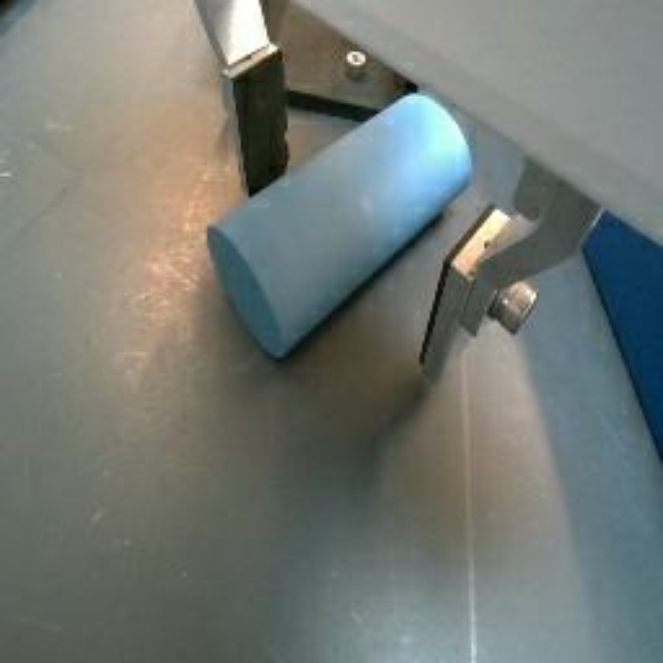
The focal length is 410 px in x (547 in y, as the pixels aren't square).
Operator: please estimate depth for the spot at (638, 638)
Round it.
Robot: It's roughly 0.11 metres from the lens.
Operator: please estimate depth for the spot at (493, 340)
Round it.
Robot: It's roughly 0.15 metres from the lens.
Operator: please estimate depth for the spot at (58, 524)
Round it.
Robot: It's roughly 0.11 metres from the lens.
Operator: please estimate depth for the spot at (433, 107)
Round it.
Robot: It's roughly 0.16 metres from the lens.
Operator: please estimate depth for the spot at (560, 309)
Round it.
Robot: It's roughly 0.16 metres from the lens.
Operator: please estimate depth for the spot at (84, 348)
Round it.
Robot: It's roughly 0.13 metres from the lens.
